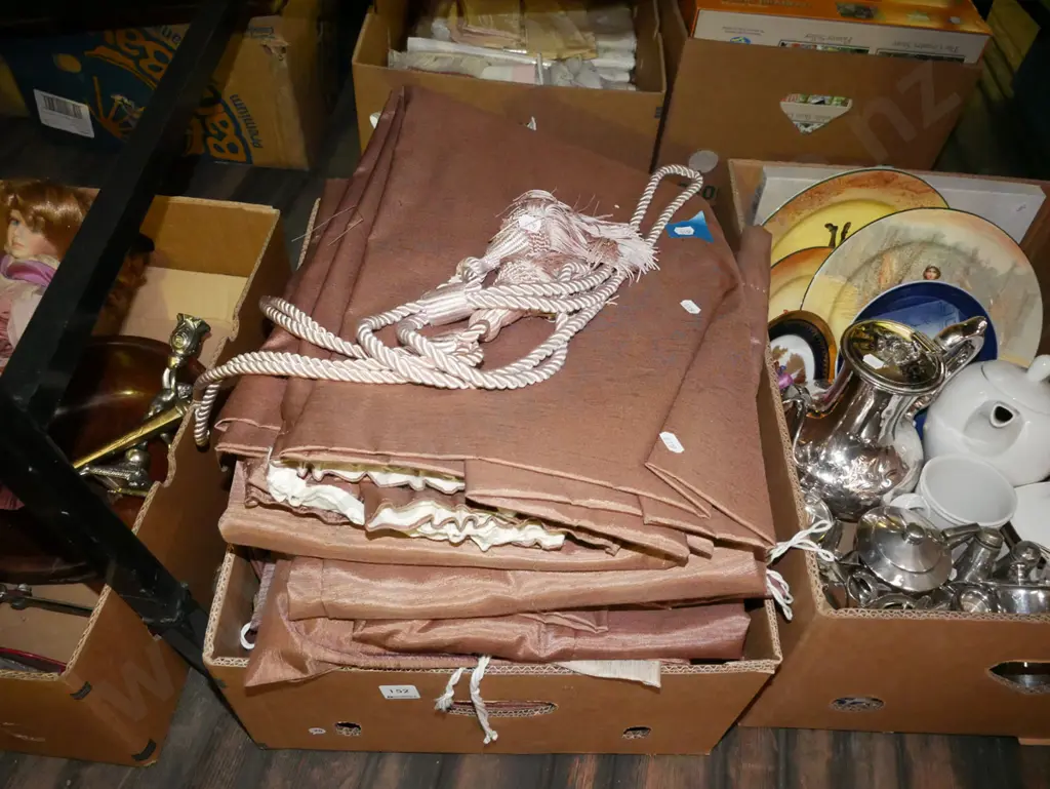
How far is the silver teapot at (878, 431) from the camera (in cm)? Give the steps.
Opposite edges: (948, 326), (855, 520)
Real size ≈ 21.8 cm
Apparent size = √((948 − 855)² + (520 − 326)²) = 215 px
Focal length ≈ 850 px
Depth = focal length × real size / apparent size = 850 × 21.8 / 215 = 86.2 cm
